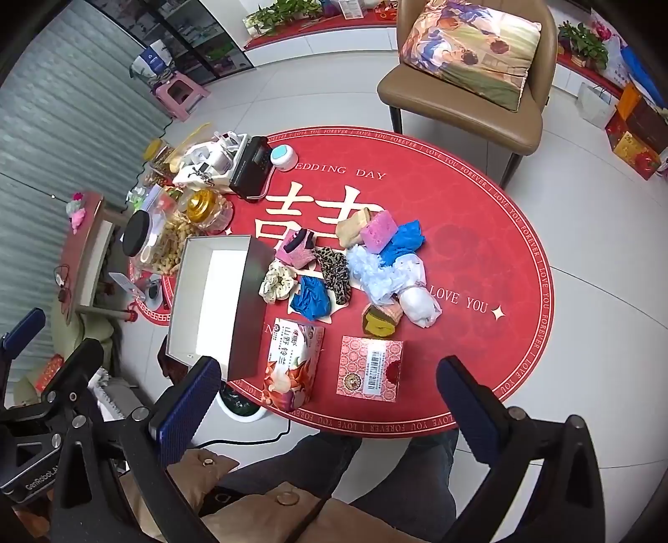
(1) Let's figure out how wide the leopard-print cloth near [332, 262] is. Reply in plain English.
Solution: About 4.7 cm.
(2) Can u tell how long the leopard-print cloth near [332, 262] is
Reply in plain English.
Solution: It's 10.8 cm long.
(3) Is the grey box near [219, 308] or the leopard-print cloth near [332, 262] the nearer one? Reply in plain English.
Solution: The leopard-print cloth is closer to the camera.
